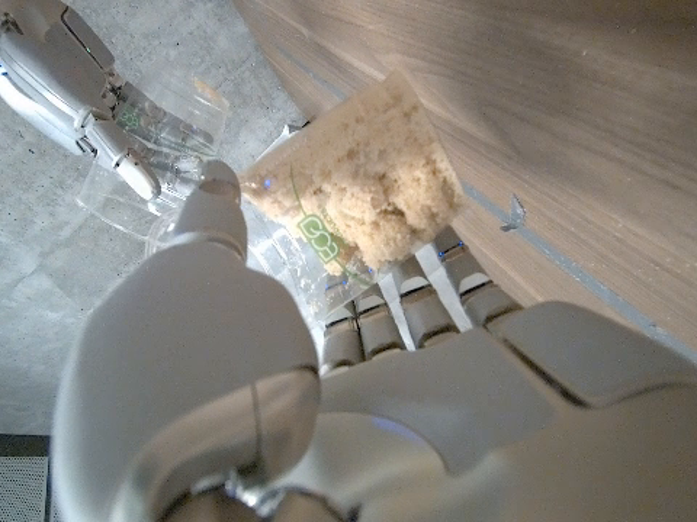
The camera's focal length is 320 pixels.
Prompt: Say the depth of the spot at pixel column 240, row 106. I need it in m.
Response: It's roughly 0.908 m from the lens.

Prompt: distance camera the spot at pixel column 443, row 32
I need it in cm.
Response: 20.1 cm or so.

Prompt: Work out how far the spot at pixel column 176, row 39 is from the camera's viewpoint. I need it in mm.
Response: 744 mm.

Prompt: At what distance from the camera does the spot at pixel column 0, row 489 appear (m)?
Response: 1.053 m from the camera.

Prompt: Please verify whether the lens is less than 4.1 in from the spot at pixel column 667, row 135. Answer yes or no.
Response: No

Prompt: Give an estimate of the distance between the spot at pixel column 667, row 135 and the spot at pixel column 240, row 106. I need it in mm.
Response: 957 mm or so.

